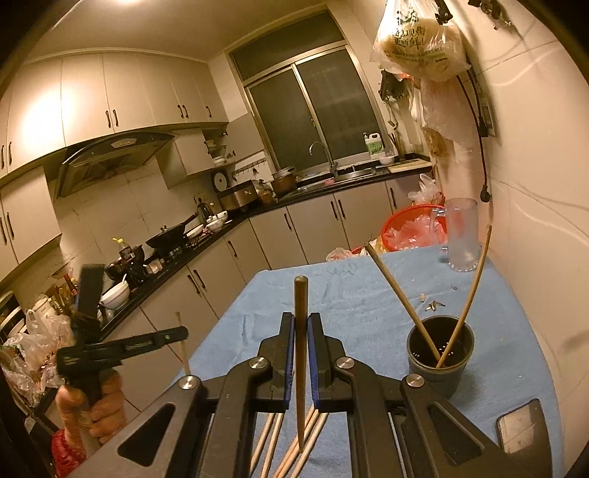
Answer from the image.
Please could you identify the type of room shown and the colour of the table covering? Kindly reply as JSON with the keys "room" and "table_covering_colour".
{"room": "kitchen", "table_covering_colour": "blue"}
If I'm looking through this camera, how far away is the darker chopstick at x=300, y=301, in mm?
112 mm.
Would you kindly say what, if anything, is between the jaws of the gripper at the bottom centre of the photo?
An upright brown wooden stick
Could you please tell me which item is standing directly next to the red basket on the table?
A clear pitcher with a handle
